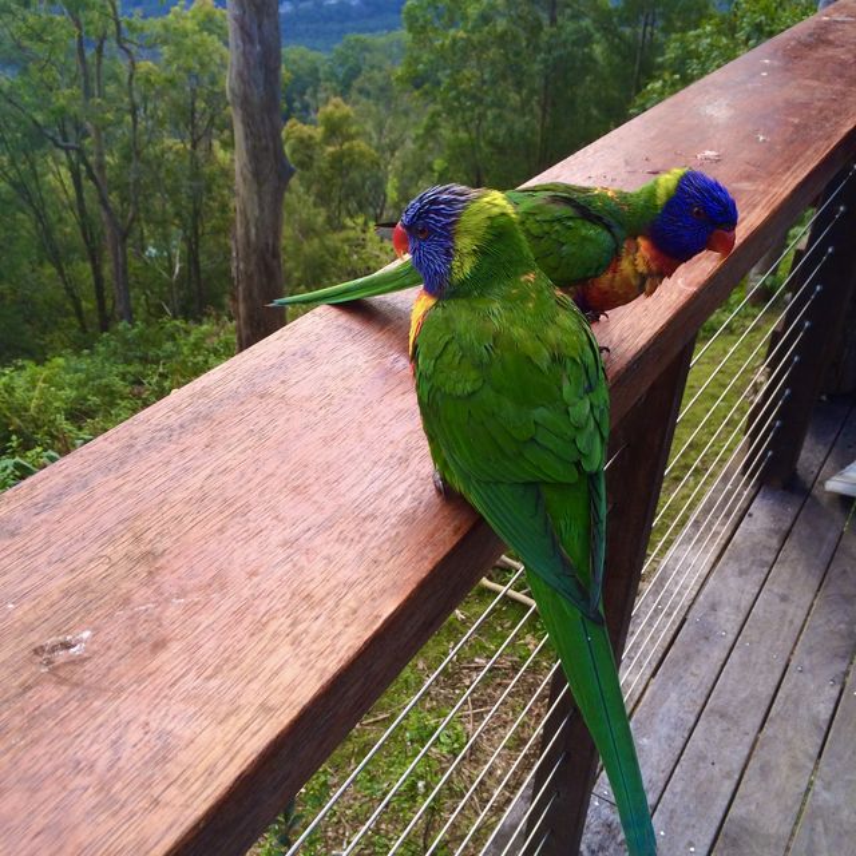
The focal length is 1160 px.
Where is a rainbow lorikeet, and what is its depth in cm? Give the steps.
Pixel: (591, 241)
Endpoints: (274, 301), (736, 213)
Apparent span = √((736 − 274)² + (301 − 213)²) = 470 px
Real span ≈ 23.6 cm
Distance = focal length × real span / apparent span = 1160 × 23.6 / 470 = 58.2 cm
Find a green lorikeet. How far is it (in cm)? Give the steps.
Pixel: (524, 436)
Endpoints: (450, 185), (648, 853)
Apparent span = √((648 − 450)² + (853 − 185)²) = 697 px
Real span ≈ 27.5 cm
Distance = focal length × real span / apparent span = 1160 × 27.5 / 697 = 45.8 cm
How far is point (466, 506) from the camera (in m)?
0.436
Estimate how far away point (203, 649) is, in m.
0.377
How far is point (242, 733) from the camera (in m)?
0.356
